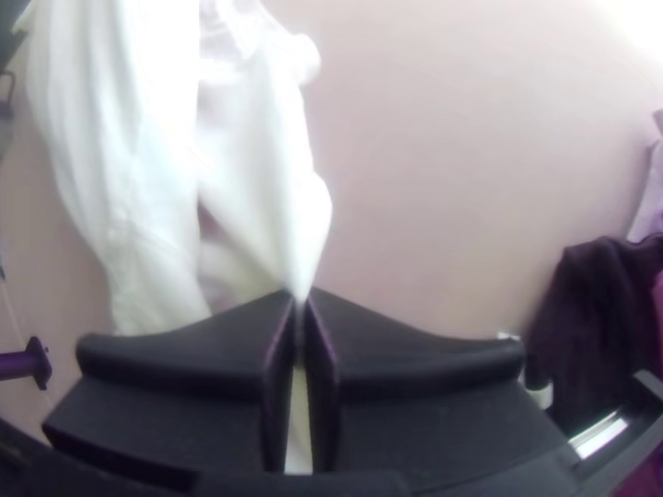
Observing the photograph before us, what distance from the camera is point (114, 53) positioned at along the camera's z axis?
0.372 feet

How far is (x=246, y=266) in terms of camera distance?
0.12 m

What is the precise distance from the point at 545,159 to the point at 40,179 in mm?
438

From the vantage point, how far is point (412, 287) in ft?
0.53

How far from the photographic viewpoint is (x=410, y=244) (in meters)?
0.16

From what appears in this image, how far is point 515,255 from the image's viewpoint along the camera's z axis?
15.3 centimetres

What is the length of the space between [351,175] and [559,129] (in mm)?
139

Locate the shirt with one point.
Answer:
[264,174]

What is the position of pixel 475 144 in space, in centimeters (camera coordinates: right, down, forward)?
(8.3, -5.7, 16.0)

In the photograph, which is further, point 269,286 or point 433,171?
point 433,171

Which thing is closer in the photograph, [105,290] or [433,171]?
[433,171]

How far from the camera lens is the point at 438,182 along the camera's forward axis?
16.2 centimetres

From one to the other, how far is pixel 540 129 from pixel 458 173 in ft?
0.22

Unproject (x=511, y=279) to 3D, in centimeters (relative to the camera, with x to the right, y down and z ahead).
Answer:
(9.8, 1.9, 15.3)

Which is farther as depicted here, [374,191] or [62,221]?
[62,221]

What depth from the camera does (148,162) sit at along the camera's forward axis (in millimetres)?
112

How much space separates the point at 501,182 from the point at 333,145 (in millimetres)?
98

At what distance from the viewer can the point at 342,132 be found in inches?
6.79
